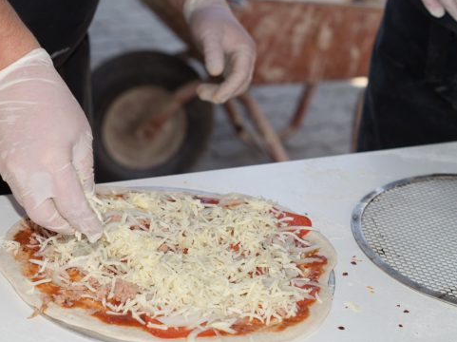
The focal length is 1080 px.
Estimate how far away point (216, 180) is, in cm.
146.3
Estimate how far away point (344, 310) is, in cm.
118.4
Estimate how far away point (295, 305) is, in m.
1.181
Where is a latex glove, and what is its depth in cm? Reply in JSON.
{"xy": [43, 143], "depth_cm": 116.7}
